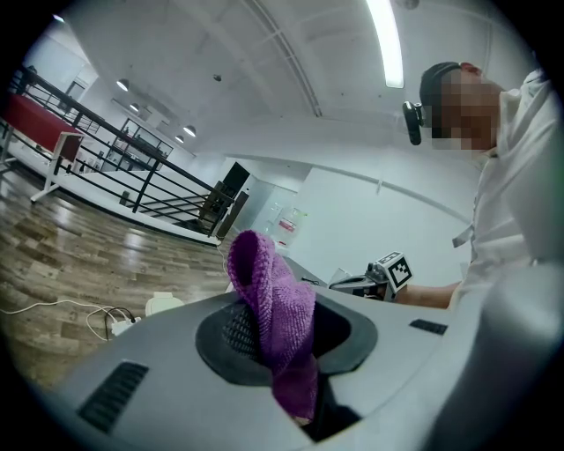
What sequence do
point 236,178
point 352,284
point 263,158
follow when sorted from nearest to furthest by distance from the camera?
point 352,284, point 263,158, point 236,178

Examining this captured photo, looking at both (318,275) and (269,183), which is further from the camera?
(269,183)

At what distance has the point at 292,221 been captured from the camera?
5.132ft

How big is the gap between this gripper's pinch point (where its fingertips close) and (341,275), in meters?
0.995

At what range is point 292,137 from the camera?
2.450m

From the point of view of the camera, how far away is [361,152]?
1655 mm

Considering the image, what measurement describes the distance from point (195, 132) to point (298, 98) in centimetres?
400.6

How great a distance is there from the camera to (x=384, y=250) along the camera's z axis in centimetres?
117.2

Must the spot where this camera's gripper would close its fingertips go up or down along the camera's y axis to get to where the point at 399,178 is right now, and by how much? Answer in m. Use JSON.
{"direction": "up", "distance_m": 0.588}

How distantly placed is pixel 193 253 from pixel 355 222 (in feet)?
7.499

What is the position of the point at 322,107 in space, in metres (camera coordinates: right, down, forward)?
(0.784, -2.218, 2.055)

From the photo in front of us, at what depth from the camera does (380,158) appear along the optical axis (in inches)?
58.78

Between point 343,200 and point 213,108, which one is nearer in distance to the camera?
point 343,200

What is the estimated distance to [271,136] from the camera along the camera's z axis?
2776mm

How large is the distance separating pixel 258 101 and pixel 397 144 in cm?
322.2

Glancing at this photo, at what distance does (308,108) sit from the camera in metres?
2.306

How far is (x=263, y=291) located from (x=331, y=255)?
58.14 inches

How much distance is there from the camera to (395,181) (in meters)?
1.315

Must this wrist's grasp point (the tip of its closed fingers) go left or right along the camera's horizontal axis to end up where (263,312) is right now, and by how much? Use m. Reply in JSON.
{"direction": "left", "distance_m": 0.018}

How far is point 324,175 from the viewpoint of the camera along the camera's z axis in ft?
6.099

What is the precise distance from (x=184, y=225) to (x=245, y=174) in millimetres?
3237

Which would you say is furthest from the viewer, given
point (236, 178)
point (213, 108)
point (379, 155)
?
point (236, 178)

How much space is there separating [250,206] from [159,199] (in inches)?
124.24

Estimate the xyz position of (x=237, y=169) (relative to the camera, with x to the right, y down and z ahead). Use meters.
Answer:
(-1.717, -2.022, 4.872)

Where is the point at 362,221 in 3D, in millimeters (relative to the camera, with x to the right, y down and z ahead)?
(925, 3, 1387)

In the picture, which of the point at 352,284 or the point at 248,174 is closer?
the point at 352,284

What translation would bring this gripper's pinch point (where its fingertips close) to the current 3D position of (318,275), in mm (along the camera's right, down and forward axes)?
(394, 535, 1253)
